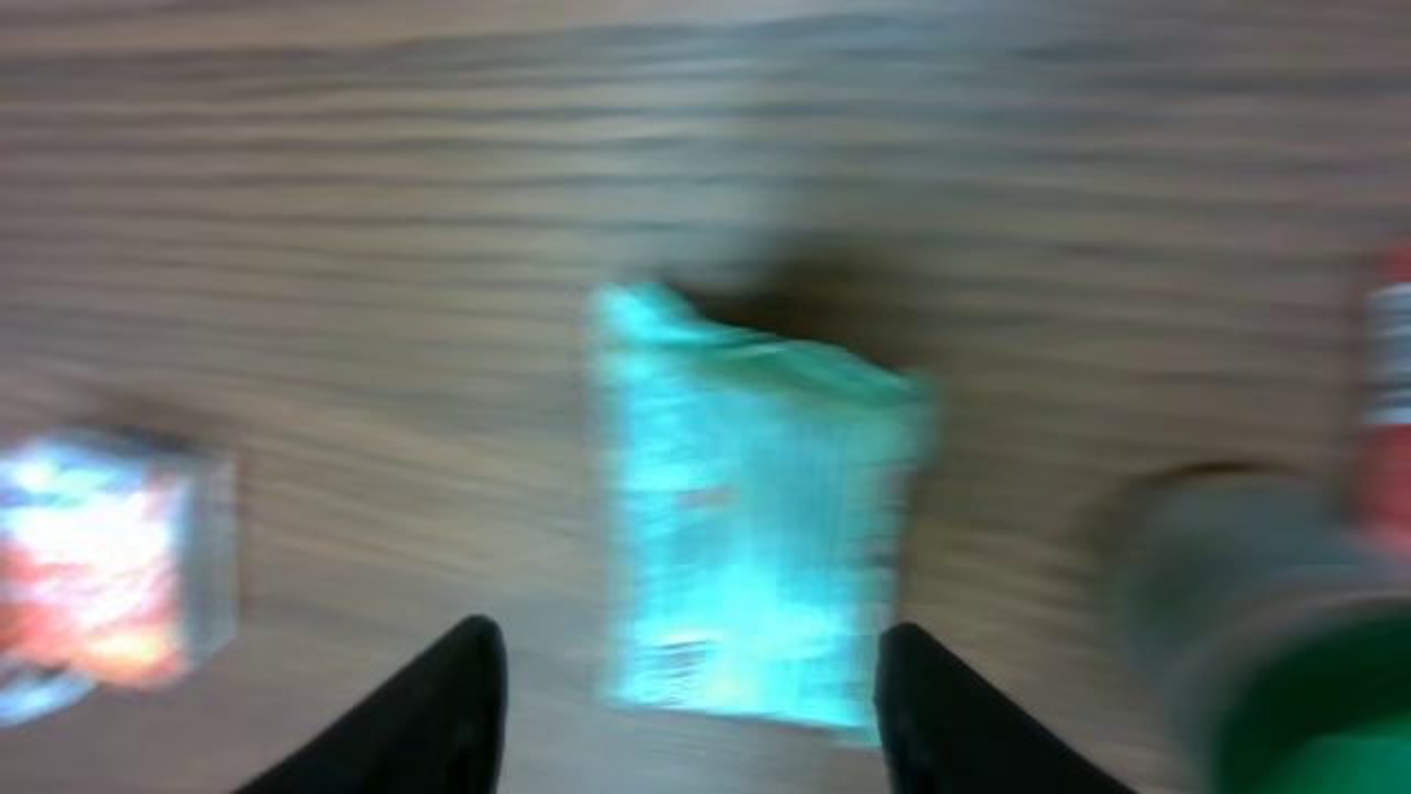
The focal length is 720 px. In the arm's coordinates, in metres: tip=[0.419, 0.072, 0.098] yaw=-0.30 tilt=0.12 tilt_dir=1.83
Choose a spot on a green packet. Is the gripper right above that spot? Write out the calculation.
Green packet: at (761, 431)
Going straight down, the gripper lands at: (717, 470)
Error right in the picture ≈ 0.009 m
Error up in the picture ≈ 0.008 m
Picture right, in the arm's axes = (cos(yaw), sin(yaw)) = (cos(-0.30), sin(-0.30)) = (0.955, -0.296)
Picture up, in the arm's axes = (-sin(yaw), cos(yaw)) = (0.296, 0.955)
Move = error right × picture right + error up × picture up = 0.009 × (0.955, -0.296) + 0.008 × (0.296, 0.955) = (0.011, 0.005) m
New position = tip + move = (0.419, 0.072) + (0.011, 0.005) = (0.430, 0.077) m
Distance to move = √(0.011² + 0.005²) = 0.012 m
Lined up (within 0.02 m)? 0.012 < 0.02, so yes
